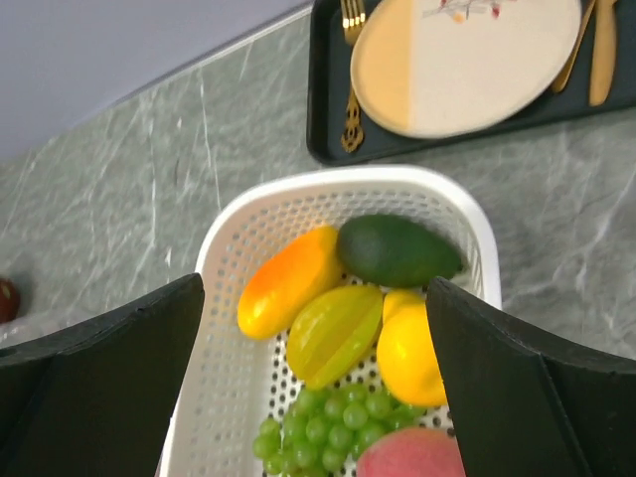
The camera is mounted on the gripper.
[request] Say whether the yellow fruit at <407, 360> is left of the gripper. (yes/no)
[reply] no
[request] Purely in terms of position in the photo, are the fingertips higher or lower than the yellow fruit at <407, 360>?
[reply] higher
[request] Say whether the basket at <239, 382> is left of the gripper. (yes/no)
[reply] yes
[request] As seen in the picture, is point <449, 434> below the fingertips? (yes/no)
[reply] yes
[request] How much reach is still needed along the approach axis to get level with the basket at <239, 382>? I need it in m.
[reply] 0.043
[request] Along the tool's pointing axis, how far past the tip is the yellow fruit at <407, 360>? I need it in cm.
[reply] 1.9
